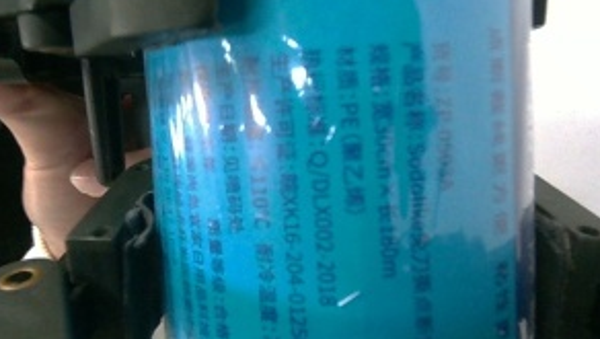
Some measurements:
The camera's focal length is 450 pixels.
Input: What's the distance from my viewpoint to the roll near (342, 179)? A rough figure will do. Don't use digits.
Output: five centimetres
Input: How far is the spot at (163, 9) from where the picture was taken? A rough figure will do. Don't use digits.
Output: four centimetres
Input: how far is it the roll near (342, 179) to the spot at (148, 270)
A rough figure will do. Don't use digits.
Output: four centimetres
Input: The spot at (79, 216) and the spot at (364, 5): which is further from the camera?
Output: the spot at (79, 216)
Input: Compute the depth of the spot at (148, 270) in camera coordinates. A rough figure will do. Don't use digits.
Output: seven centimetres
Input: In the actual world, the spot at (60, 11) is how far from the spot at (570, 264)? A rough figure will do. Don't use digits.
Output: nine centimetres
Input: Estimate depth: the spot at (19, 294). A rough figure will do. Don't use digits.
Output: six centimetres
